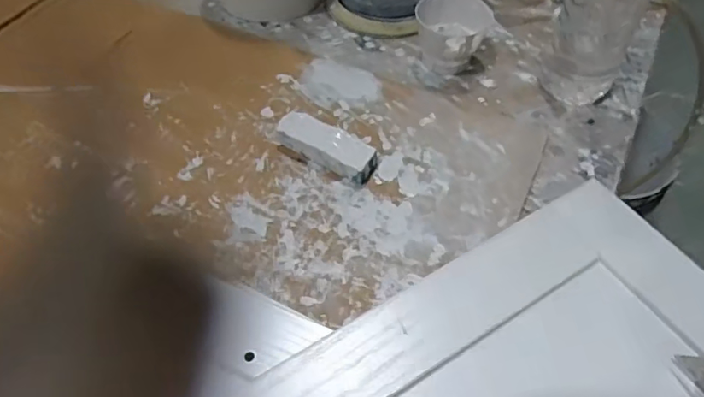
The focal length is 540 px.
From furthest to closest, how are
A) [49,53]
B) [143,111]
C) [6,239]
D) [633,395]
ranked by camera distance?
[49,53] → [143,111] → [6,239] → [633,395]

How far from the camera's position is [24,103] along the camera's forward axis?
0.44 meters

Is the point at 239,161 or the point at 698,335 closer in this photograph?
the point at 698,335

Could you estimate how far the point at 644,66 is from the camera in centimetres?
49.0

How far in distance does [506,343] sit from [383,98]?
246mm

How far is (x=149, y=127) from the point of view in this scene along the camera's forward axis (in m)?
0.43

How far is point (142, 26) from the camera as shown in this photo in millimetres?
518

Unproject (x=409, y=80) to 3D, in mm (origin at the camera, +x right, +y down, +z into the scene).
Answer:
(50, -102, 473)

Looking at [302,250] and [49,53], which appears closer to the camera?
[302,250]

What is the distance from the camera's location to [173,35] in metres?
0.51

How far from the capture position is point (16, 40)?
1.634 feet

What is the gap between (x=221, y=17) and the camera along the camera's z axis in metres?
0.53

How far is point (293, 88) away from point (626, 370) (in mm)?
321

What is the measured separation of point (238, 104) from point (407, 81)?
0.480ft

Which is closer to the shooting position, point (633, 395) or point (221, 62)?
point (633, 395)

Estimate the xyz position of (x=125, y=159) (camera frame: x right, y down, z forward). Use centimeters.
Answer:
(-16.8, -2.9, 40.1)

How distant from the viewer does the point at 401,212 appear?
379 mm

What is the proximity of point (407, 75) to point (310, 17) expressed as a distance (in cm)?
12.7

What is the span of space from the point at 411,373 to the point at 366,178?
0.572 feet

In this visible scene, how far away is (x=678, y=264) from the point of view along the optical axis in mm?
285

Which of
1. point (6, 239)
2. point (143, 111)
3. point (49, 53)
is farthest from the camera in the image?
point (49, 53)

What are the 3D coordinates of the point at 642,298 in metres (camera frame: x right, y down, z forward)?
(0.149, 0.051, 0.277)

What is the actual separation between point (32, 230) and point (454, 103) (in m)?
0.33
